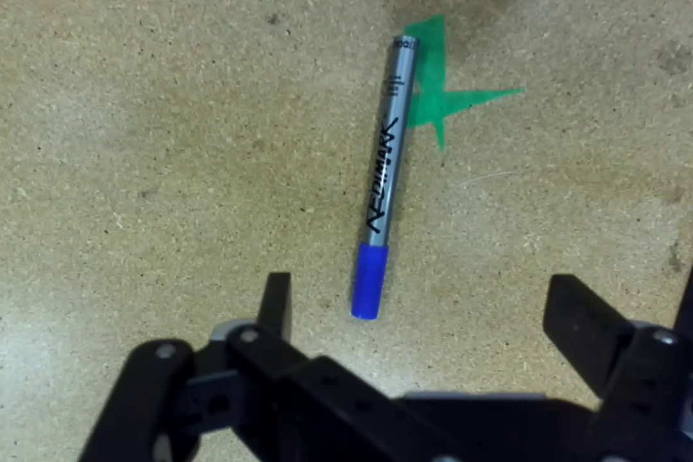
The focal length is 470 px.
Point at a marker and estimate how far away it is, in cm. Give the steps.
Location: (398, 85)
Edges: (363, 318), (405, 35)
Apparent size = √((405 - 363)² + (318 - 35)²) = 286 px
Actual size ≈ 16.8 cm
Distance from the camera = focal length · actual size / apparent size = 470 · 16.8 / 286 = 27.6 cm
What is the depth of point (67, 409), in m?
0.318
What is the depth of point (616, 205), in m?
0.297
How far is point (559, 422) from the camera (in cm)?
8.9
